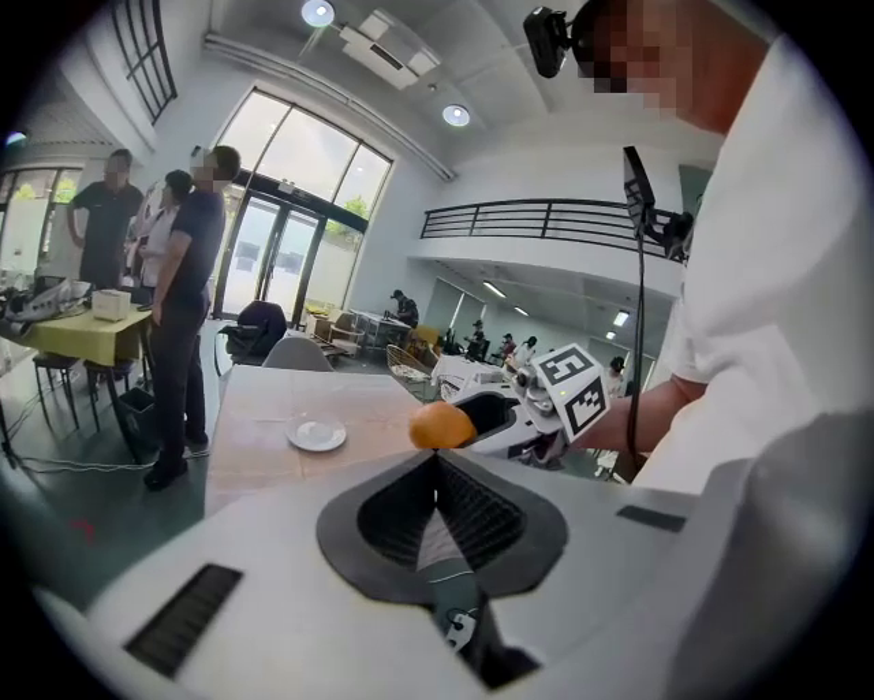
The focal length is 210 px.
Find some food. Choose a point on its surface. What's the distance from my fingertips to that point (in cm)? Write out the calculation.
Where the fingertips would meet: at (451, 443), depth ≈ 11.0 cm
Food: at (439, 424), depth ≈ 19.8 cm
Ahead = object depth − fingertip depth = 19.8 − 11.0 = 8.8 cm
Right of the fingertips ≈ -0.6 cm
Down from the fingertips ≈ 2.2 cm
Distance = √(ahead² + right² + down²) = √(8.8² + (-0.6)² + 2.2²) = 9.1 cm
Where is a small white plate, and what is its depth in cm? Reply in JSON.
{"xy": [307, 434], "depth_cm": 44.4}
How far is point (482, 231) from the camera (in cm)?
385.7
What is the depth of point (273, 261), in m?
3.256
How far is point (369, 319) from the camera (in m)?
3.824
